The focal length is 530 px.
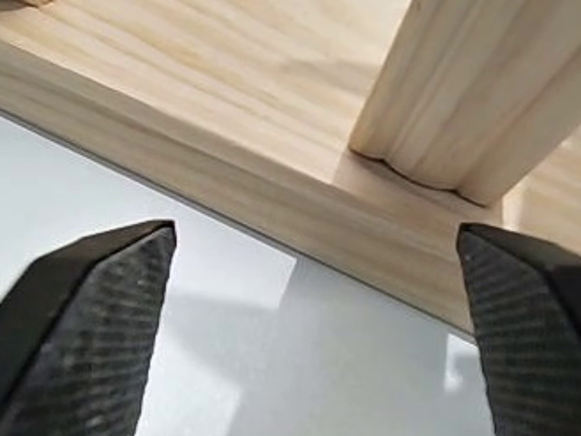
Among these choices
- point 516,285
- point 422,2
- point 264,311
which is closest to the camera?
point 516,285

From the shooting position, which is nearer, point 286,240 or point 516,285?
point 516,285

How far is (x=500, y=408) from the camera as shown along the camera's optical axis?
79 mm

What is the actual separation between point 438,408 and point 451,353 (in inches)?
0.61

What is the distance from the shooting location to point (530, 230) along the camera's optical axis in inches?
4.83

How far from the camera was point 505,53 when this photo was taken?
9.9cm

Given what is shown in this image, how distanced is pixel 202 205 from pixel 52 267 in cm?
8.6

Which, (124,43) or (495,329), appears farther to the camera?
(124,43)

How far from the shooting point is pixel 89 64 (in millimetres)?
154

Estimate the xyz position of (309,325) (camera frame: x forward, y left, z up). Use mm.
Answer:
(135, -5, -27)

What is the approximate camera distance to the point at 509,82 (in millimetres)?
103

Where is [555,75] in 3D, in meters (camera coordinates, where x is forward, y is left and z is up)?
(0.097, -0.049, 0.027)

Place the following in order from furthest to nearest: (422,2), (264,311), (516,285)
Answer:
(264,311) → (422,2) → (516,285)

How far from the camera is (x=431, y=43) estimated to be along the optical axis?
0.10 m

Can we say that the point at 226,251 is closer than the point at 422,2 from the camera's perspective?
No

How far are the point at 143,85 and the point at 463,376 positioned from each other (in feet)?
0.37

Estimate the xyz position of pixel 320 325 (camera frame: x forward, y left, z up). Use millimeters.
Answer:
(135, -8, -27)

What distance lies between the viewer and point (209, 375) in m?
0.12

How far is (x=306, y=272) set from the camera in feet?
0.48

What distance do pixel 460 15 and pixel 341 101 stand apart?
5.7 centimetres

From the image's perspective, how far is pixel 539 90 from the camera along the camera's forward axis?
10.1 cm

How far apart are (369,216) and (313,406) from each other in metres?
0.05
